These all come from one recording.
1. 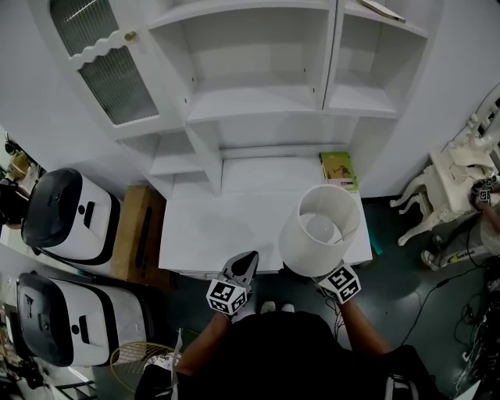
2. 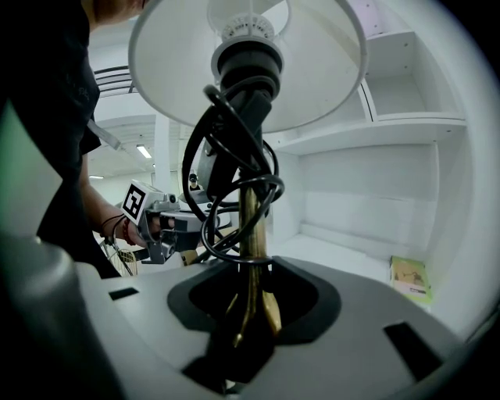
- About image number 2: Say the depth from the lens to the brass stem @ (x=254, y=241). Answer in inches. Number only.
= 3.8
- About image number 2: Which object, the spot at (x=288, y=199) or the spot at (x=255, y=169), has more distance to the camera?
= spot at (x=288, y=199)
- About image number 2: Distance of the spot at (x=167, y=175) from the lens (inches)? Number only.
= 61.9
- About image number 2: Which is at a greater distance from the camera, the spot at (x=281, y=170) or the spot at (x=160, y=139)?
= spot at (x=160, y=139)
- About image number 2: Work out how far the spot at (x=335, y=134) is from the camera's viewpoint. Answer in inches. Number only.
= 12.1
